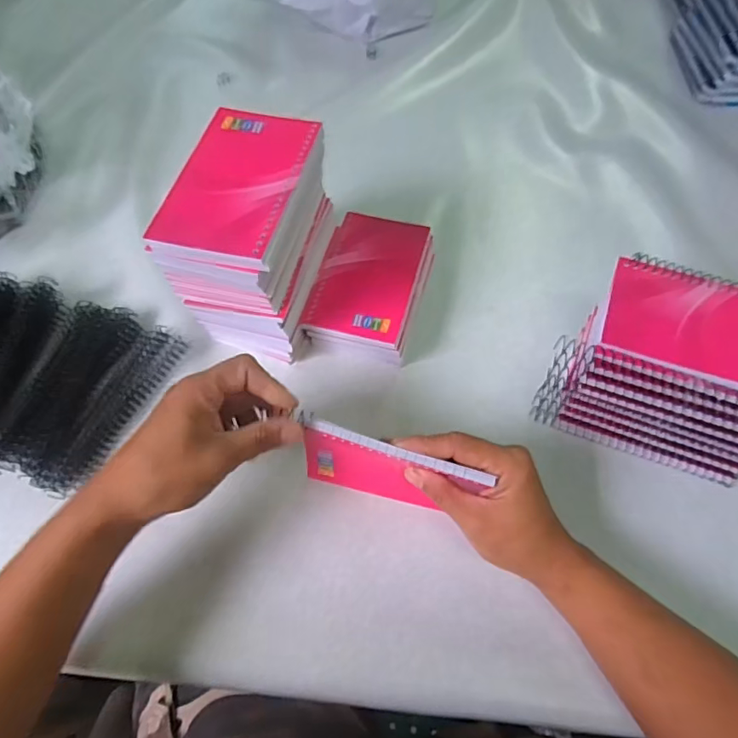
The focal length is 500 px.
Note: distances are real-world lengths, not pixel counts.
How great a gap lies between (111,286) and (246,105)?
290 mm

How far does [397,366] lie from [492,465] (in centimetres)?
14.4

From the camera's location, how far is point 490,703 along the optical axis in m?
0.32

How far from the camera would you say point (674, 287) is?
0.35 meters

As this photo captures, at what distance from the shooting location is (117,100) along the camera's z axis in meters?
0.61

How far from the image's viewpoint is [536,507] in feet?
1.02

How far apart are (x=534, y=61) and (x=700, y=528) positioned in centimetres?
57.2

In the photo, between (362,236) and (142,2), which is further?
(142,2)

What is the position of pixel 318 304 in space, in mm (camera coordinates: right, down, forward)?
(-42, -54, 422)

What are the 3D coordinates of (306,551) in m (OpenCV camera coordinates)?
(-0.046, 0.134, 0.364)

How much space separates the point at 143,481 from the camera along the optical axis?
10.70 inches

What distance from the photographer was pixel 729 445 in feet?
1.14

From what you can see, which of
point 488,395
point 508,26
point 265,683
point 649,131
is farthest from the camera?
point 508,26

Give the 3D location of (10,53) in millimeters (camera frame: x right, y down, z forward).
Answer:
(-446, -392, 628)

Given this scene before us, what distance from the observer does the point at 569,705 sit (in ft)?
1.02

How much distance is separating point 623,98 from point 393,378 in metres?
0.47

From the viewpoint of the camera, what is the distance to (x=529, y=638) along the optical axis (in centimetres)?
32.8

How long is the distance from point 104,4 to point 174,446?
74.3 centimetres

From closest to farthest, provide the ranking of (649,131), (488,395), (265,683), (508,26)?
(265,683) → (488,395) → (649,131) → (508,26)

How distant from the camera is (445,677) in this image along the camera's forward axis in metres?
0.33

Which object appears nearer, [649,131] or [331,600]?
[331,600]

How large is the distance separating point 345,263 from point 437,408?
14.9 cm

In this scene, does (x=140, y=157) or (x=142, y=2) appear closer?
(x=140, y=157)
